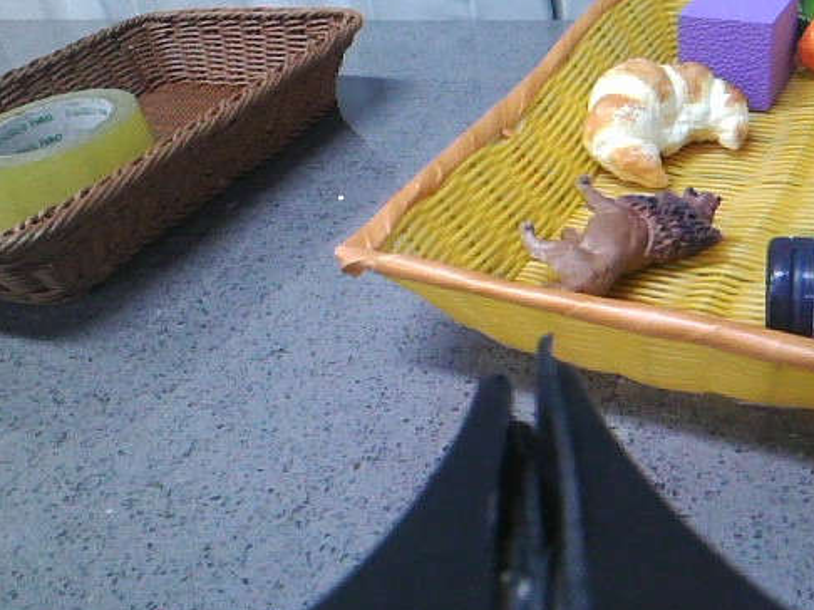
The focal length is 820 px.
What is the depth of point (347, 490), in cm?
32.1
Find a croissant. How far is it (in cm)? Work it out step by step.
Position in the image: (649, 106)
Edge pixels: (588, 117), (746, 131)
Span in the image = sqrt((746 - 588)^2 + (131 - 117)^2) = 159 px
Physical span ≈ 9.4 cm
Depth = focal length * physical span / span in the image = 820 * 9.4 / 159 = 48.5 cm
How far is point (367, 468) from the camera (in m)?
0.329
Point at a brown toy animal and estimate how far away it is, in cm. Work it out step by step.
Position in the image: (633, 232)
Edge pixels: (536, 259), (695, 190)
Span in the image = sqrt((695 - 536)^2 + (259 - 190)^2) = 173 px
Physical span ≈ 8.6 cm
Depth = focal length * physical span / span in the image = 820 * 8.6 / 173 = 40.8 cm
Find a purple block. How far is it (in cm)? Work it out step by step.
Position in the image: (739, 25)
Edge pixels: (679, 41), (794, 48)
Span in the image = sqrt((794 - 679)^2 + (48 - 41)^2) = 115 px
Physical span ≈ 7.5 cm
Depth = focal length * physical span / span in the image = 820 * 7.5 / 115 = 53.5 cm
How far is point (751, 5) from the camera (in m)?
0.510
